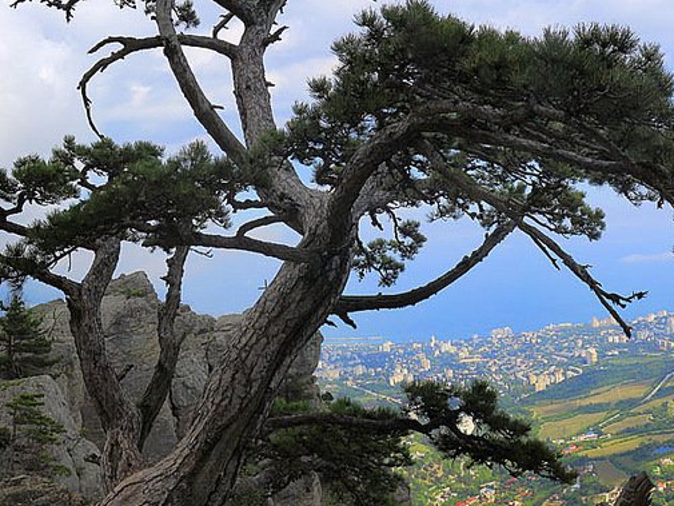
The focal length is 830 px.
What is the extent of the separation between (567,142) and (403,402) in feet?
15.7

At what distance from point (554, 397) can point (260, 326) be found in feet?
193

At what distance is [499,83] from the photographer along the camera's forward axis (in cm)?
530

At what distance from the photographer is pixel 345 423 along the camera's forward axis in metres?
9.74

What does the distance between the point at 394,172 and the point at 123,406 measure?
14.0ft

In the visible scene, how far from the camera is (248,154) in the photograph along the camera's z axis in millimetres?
7176

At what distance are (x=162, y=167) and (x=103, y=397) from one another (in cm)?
375

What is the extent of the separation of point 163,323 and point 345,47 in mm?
5216

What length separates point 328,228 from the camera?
7.52 metres

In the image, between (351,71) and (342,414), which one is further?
(342,414)

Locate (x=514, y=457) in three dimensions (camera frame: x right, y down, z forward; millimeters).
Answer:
(1915, 2194, 9541)

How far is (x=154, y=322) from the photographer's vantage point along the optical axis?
2027 centimetres

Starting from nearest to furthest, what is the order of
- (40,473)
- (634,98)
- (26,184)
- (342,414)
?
1. (634,98)
2. (26,184)
3. (342,414)
4. (40,473)

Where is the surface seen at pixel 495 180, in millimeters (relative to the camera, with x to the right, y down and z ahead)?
(1777, -839, 9484)

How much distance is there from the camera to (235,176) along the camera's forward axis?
23.9 feet

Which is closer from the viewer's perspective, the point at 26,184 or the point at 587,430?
the point at 26,184

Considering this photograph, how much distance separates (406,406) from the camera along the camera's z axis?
31.5ft

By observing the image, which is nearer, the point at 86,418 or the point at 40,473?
the point at 40,473

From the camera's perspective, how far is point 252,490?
426 inches

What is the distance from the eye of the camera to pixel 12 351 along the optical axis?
61.8 ft

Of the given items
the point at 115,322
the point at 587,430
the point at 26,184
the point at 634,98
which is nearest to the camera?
the point at 634,98

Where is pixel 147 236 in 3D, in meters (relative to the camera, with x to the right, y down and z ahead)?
(-1.69, -0.15, 7.28)

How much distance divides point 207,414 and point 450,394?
8.99 feet
